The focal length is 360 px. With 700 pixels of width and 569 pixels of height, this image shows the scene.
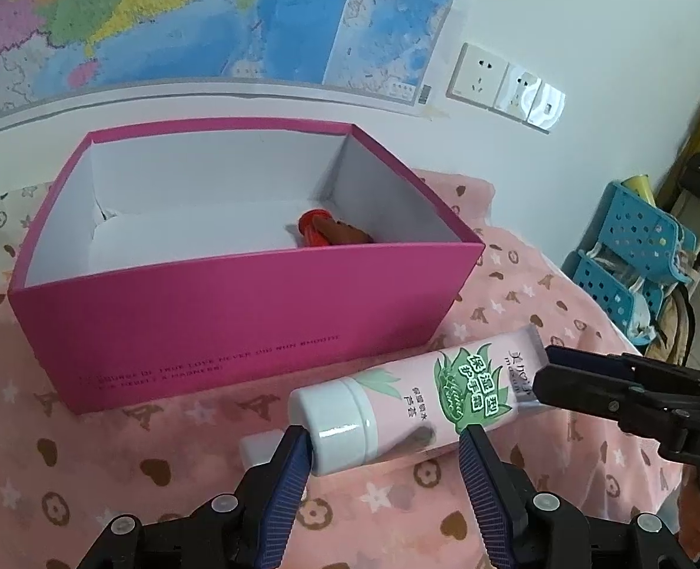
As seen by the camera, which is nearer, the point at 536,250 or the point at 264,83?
the point at 264,83

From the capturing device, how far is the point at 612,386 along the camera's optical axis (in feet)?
0.44

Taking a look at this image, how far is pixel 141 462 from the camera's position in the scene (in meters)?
0.17

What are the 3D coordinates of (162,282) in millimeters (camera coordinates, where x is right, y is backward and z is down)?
(-86, -151, -4)

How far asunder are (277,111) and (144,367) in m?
0.32

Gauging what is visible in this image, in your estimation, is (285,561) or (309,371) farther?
(309,371)

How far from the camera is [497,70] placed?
16.72 inches

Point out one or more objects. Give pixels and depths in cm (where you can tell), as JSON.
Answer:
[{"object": "tube", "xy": [413, 406], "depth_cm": 12.5}, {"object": "pink patterned cloth", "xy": [2, 468]}, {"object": "pink box", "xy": [244, 333], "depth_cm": 19.6}]

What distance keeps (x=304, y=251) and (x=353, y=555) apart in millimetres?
159

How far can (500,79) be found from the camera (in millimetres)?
437

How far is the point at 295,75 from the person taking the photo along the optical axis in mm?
356

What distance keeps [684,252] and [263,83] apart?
0.96m

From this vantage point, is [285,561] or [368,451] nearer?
[368,451]

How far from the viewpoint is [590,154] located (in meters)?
0.61

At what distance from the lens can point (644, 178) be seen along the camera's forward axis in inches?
24.79

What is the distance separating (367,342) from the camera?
255 millimetres

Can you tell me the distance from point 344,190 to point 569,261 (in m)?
0.72

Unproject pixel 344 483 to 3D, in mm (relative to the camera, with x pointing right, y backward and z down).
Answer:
(-5, -185, 112)
